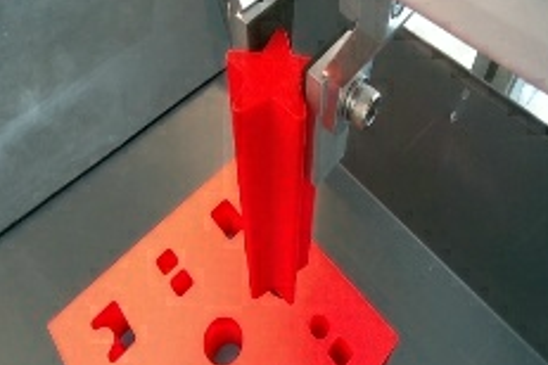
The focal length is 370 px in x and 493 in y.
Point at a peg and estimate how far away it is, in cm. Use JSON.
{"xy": [274, 169], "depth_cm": 13.7}
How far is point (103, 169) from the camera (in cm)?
48.7
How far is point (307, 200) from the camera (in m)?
0.150
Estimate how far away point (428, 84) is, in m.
0.335
